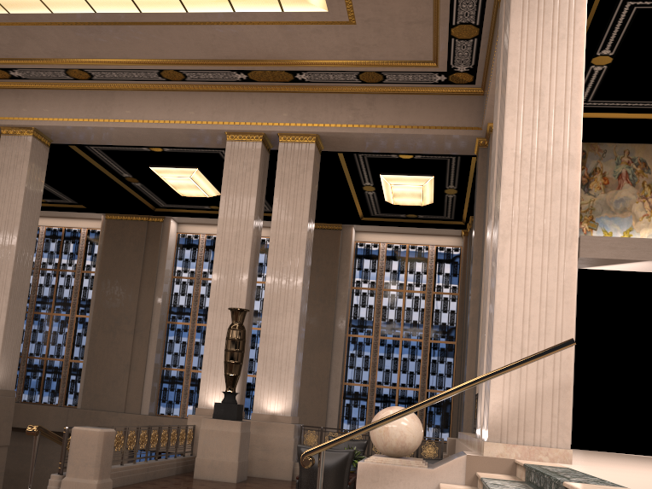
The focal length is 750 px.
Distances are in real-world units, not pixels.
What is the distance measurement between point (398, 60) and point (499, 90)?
517cm

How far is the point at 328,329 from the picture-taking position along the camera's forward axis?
66.4 ft

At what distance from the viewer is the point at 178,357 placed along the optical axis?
21.3m

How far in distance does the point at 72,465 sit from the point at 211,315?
5.83 meters

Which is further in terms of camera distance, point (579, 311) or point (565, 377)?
point (579, 311)

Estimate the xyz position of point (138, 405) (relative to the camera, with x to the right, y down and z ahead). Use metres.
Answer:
(-5.21, 4.48, 20.50)

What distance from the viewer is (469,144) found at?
1422cm

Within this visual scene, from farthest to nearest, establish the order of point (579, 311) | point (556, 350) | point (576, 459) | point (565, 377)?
point (579, 311) → point (576, 459) → point (565, 377) → point (556, 350)

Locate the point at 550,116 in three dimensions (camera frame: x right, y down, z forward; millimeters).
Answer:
(2069, -1175, 7137)

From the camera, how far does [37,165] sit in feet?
50.5

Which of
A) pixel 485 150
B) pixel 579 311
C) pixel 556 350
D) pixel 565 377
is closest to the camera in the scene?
pixel 556 350

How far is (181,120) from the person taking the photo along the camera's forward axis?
1462 centimetres

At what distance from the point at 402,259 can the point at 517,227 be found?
1415cm

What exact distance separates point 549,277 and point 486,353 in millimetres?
1049

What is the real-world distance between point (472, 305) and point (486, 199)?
1.85 meters

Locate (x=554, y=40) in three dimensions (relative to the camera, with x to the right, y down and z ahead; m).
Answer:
(2.14, -1.90, 7.30)

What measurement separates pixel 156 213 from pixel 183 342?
3.78 meters

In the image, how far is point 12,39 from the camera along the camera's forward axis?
13.6m

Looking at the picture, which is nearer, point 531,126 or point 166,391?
point 531,126

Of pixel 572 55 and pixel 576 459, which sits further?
pixel 576 459

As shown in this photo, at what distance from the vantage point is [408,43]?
1267 cm

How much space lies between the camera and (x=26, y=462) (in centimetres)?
2085

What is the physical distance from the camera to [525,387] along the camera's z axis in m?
6.60
